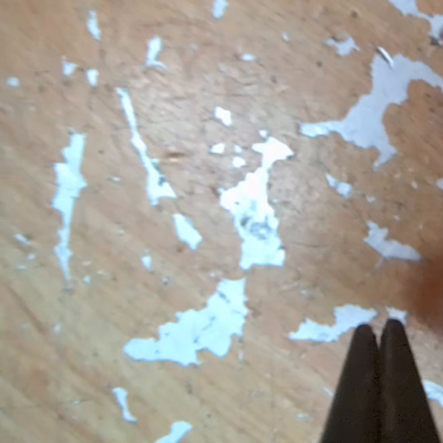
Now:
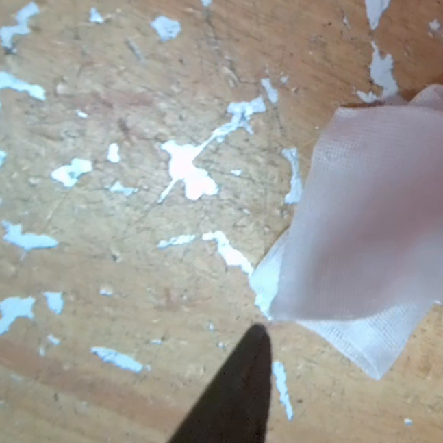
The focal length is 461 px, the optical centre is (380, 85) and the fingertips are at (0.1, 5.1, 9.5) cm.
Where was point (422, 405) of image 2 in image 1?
out of view
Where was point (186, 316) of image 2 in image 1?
out of view
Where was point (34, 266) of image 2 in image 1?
[386, 276]
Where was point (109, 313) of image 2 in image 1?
out of view
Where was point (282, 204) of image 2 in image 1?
out of view
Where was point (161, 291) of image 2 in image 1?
out of view
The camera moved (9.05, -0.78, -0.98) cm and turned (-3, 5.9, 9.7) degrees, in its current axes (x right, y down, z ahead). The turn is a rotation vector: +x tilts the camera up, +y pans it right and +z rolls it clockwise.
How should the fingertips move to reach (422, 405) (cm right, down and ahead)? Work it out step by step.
Same point in image 1: out of view, so can't triangulate
Estimated depth ≈ 14.0 cm
Right of the camera ≈ 1.3 cm
Down from the camera ≈ 9.1 cm
Offset = (right, down, depth) - fingertips = (1.3, 9.1, 14.0) - (0.1, 5.1, 9.5) = (1.2, 4.0, 4.5) cm
Would closing now pinch that exact spot? no
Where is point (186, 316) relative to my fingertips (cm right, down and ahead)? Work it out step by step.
Same point in image 1: out of view, so can't triangulate
Estimated depth ≈ 13.0 cm
Right of the camera ≈ -5.5 cm
Down from the camera ≈ 6.1 cm
Offset = (right, down, depth) - fingertips = (-5.5, 6.1, 13.0) - (0.1, 5.1, 9.5) = (-5.6, 1.0, 3.5) cm
Would closing now pinch that exact spot? no
